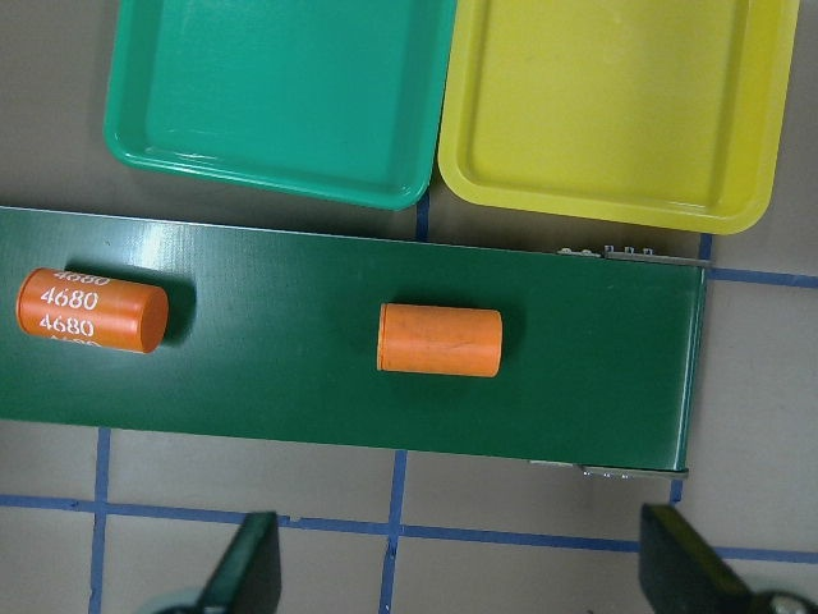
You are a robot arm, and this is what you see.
State the up/down offset of the orange cylinder near (x=92, y=310) from the gripper's pointing line in the gripper's frame. In m, please. Round it. Reply in plain English. -> Go 0.03 metres up.
How far does the hand have to reach forward to get level with the orange cylinder near (x=92, y=310)? In m, please. Round it. Reply in plain English. -> Something like 0.24 metres.
How far to the side of the end effector does the orange cylinder near (x=92, y=310) lie? In m, please. Round it. Reply in plain English. -> 0.22 metres left, approximately.
